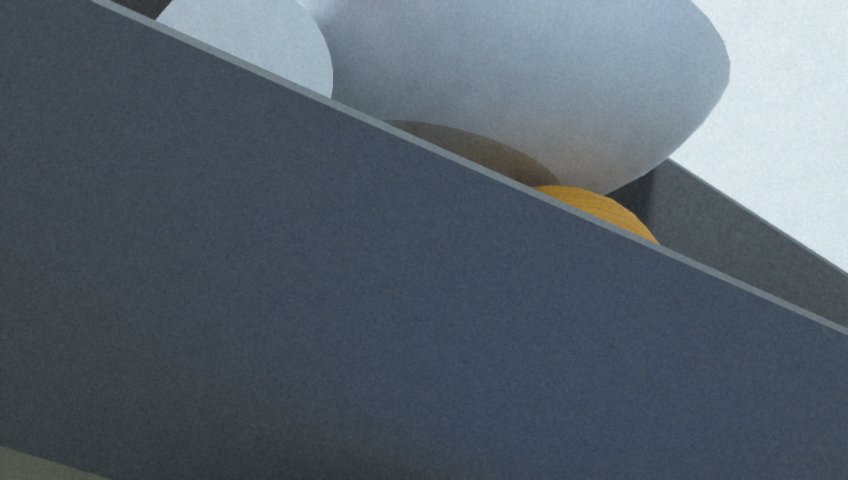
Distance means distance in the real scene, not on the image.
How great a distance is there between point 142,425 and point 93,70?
6.2 centimetres

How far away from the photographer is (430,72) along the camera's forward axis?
0.326 metres

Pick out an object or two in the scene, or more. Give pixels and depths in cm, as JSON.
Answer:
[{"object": "bowl", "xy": [532, 80], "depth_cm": 32.3}]

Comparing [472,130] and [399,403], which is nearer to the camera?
[399,403]

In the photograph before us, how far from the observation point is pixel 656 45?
0.326 meters

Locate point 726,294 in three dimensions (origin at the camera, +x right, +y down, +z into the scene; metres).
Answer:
(0.057, 0.010, 0.245)

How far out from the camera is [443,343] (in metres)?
0.234

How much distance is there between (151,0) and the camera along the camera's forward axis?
44.7 centimetres

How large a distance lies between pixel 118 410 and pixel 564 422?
0.082 m

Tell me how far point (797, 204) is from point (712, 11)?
514 mm

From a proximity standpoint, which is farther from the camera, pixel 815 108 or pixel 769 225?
pixel 815 108

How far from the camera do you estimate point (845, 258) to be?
318.8cm

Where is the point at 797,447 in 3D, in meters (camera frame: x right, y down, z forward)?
(0.074, 0.041, 0.261)

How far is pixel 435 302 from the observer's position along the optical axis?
0.757 feet

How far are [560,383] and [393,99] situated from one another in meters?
0.117

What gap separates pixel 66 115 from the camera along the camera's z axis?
0.670 feet

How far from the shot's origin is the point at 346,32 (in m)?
0.332

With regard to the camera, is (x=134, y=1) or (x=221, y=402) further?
(x=134, y=1)
